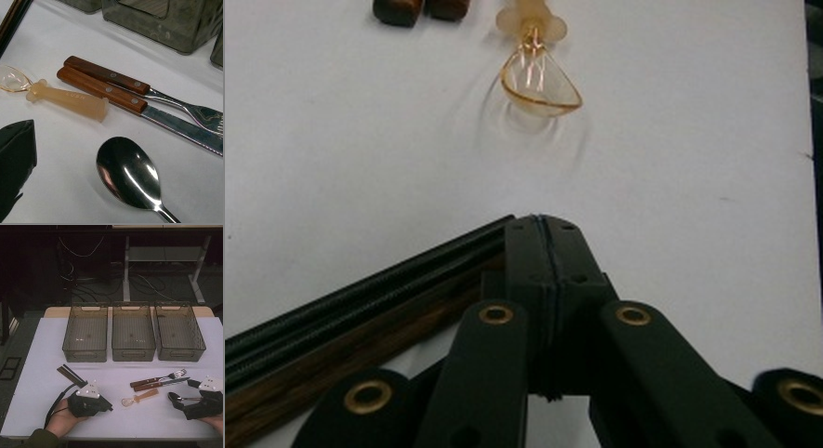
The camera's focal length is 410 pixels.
- What's the camera depth reading for the spot at (510, 62)?
- 14.5 centimetres
- Does the gap between the lens and the dark chopsticks @ (308, 340) exceed 6 centimetres? (yes/no)
- yes
- checking depth order, the spot at (663, 55) or the spot at (763, 327) nearer the camera?
- the spot at (763, 327)
- how far is it the dark chopsticks @ (308, 340) to the spot at (663, 55)
- 16.9 centimetres
- How far away from the viewer does the spot at (377, 164) sit?
- 12.6 centimetres
- Is the spot at (713, 362) located more distant from the camera compared to the spot at (743, 42)? (yes/no)
- no
